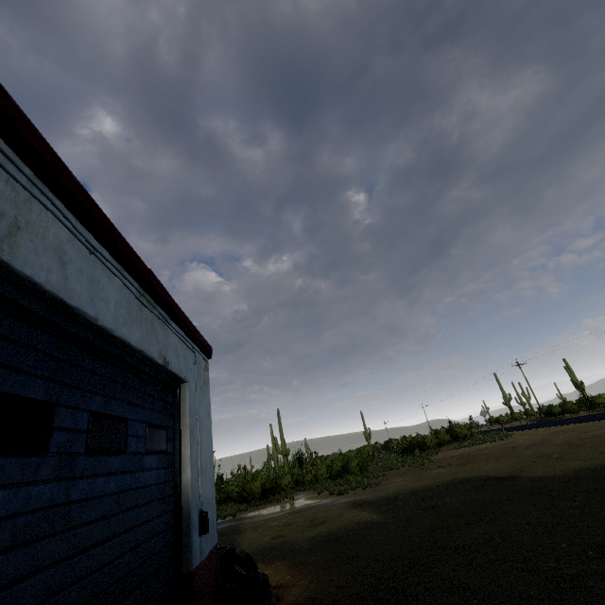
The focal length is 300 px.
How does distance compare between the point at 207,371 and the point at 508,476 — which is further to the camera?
the point at 508,476

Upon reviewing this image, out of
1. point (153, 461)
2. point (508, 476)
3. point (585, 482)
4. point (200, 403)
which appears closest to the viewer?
point (153, 461)

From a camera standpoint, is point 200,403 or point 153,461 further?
point 200,403

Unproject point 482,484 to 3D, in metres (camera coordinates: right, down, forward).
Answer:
(6.46, 6.53, 10.86)

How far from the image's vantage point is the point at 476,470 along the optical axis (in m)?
14.2

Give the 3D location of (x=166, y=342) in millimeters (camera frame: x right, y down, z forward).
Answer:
(-1881, 557, 4195)

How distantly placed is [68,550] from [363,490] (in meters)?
17.3

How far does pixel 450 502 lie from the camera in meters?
9.20

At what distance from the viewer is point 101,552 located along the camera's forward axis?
247cm

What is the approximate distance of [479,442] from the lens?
82.9 ft

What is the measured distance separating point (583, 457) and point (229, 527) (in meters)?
14.8

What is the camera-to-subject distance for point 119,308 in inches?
120

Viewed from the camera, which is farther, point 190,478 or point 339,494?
point 339,494

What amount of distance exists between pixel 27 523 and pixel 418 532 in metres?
7.91

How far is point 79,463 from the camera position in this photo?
2.38 meters

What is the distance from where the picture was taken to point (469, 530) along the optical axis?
6379 mm

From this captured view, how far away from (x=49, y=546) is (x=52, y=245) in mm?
2050

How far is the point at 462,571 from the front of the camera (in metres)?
4.66

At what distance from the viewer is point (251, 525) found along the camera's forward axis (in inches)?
518

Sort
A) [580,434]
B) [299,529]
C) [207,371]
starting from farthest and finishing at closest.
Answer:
[580,434] → [299,529] → [207,371]

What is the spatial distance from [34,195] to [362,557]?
7.70m

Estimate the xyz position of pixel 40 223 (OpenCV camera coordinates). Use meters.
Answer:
(-1.86, -0.56, 2.14)

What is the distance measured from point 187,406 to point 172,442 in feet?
1.78
